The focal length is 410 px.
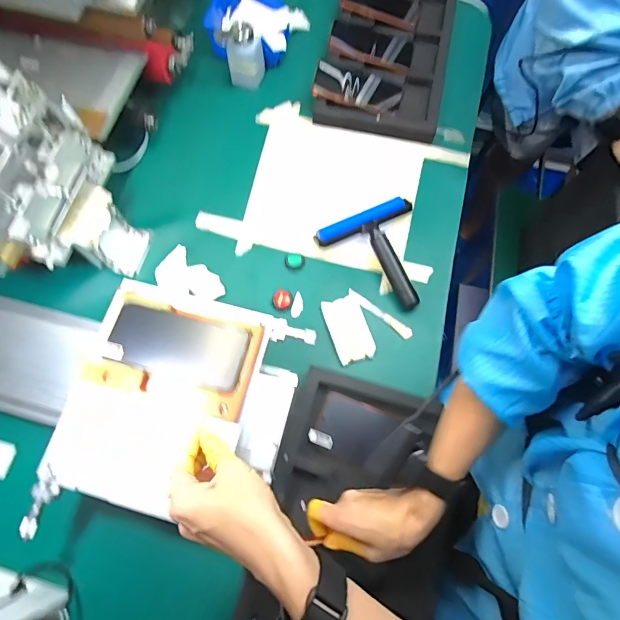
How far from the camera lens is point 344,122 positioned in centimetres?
70.2

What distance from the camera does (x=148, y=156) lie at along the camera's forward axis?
68.6 centimetres

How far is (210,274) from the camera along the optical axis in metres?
0.622

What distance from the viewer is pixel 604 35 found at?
0.477m

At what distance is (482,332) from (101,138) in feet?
1.812

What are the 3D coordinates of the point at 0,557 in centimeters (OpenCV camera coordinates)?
(-37.9, 30.3, 49.7)

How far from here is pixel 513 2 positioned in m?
1.129

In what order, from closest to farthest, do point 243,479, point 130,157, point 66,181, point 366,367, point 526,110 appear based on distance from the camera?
1. point 243,479
2. point 66,181
3. point 366,367
4. point 130,157
5. point 526,110

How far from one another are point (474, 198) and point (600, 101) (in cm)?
71.6

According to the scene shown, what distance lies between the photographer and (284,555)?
27.0 centimetres

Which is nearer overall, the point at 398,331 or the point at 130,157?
the point at 398,331

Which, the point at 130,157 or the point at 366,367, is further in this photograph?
the point at 130,157

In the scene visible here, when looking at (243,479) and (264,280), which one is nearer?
(243,479)

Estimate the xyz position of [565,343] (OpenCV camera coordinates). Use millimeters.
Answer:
(194, 25, 308)

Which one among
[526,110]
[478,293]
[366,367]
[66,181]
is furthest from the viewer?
[478,293]

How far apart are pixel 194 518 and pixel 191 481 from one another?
30 millimetres

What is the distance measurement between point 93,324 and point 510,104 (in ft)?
2.870

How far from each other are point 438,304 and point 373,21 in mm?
556

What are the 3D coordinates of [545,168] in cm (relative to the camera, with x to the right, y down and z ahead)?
(82.3, -49.4, 141.6)

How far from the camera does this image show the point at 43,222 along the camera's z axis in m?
0.478

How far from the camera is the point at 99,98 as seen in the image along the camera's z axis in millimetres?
596

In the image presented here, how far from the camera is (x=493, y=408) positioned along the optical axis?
0.343 metres

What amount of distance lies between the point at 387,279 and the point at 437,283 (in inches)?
3.20
